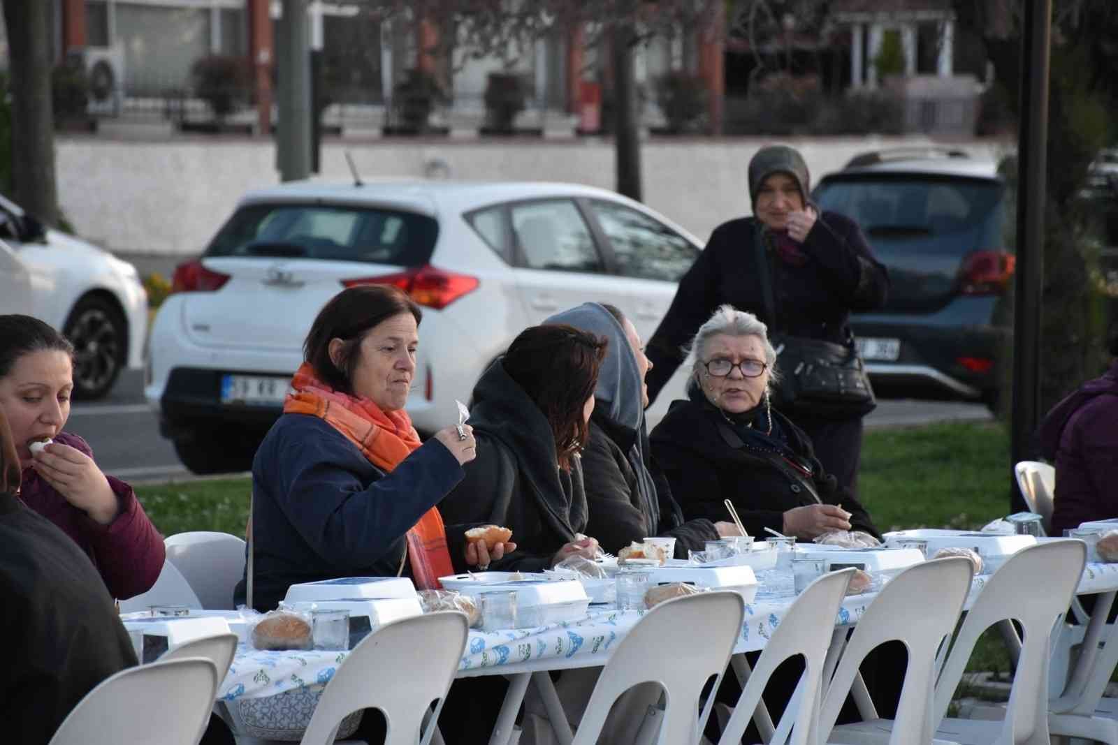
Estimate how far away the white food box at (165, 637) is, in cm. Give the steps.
Edge pixels: (133, 645), (225, 612)
Physical size ≈ 17.7 cm
Size in pixels = √((225 − 133)² + (645 − 612)²) = 98 px
Focal length ≈ 4050 px
Depth = focal length × physical size / size in pixels = 4050 × 17.7 / 98 = 731.5 cm
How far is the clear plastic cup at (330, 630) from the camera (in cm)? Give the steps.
Edge pixels: (330, 609), (330, 650)
Physical size ≈ 7.7 cm
Size in pixels = 650 − 609 = 41 px
Depth = focal length × physical size / size in pixels = 4050 × 7.7 / 41 = 760.6 cm
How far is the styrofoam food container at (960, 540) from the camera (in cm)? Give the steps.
Edge pixels: (883, 536), (1036, 543)
Physical size ≈ 39.9 cm
Size in pixels = √((1036 − 883)² + (543 − 536)²) = 153 px
Depth = focal length × physical size / size in pixels = 4050 × 39.9 / 153 = 1056.2 cm
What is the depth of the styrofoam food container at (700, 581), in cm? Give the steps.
Edge pixels: (653, 568), (757, 588)
Physical size ≈ 23.4 cm
Size in pixels = √((757 − 653)² + (588 − 568)²) = 106 px
Depth = focal length × physical size / size in pixels = 4050 × 23.4 / 106 = 894.1 cm
